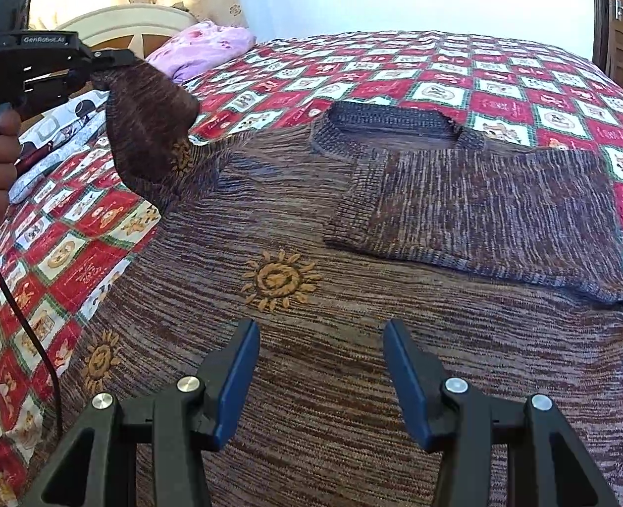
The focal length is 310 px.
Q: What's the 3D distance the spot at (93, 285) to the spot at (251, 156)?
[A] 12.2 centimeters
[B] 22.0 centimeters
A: B
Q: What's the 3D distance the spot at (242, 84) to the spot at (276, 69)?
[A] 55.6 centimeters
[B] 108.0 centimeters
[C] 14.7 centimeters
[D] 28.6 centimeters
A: C
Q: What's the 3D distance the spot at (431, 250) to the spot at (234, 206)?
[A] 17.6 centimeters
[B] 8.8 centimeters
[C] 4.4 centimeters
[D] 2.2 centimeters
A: A
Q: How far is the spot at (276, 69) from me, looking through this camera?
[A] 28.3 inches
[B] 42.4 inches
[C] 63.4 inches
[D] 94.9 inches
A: A
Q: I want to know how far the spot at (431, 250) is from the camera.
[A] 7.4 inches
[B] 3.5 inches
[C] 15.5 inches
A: A
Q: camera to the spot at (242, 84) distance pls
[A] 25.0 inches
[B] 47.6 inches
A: A
